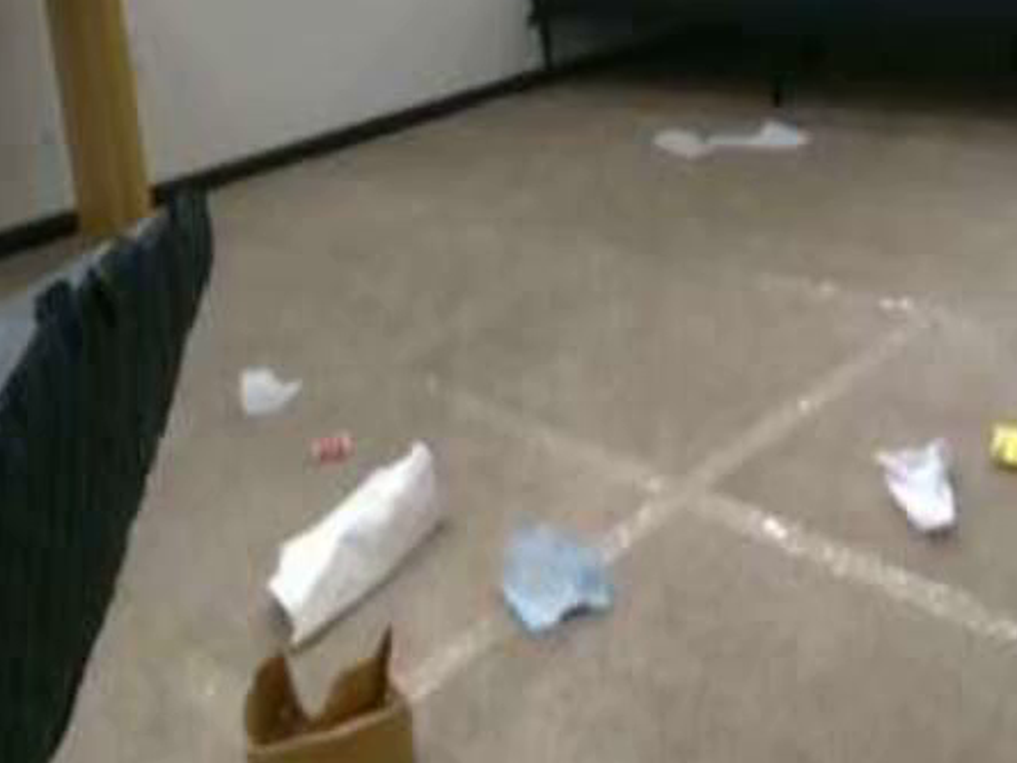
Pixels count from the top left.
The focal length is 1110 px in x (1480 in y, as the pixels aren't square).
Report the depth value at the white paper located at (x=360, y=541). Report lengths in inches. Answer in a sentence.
The white paper located at (x=360, y=541) has a depth from the camera of 48.3 in.
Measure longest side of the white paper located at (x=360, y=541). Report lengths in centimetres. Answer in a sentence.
The true length of the white paper located at (x=360, y=541), not its pixel size, is 22.0 cm.
